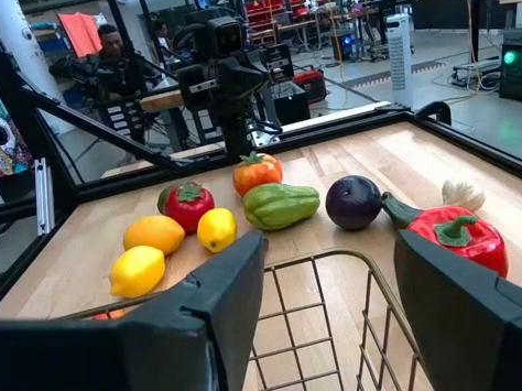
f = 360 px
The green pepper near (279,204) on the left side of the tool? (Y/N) Y
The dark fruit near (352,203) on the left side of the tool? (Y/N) N
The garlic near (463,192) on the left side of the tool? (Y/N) N
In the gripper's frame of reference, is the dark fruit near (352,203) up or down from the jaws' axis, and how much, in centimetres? 10.5 down
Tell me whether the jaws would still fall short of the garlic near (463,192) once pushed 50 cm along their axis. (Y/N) N
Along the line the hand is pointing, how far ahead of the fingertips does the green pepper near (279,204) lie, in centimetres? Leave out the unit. 31.8
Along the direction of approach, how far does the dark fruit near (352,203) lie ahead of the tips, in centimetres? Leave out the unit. 29.8
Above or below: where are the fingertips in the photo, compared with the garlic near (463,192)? below
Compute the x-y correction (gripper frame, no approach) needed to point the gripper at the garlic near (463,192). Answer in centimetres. 18.9 right, 8.9 down
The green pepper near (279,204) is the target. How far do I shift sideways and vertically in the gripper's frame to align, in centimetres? 2.8 left, 11.5 down
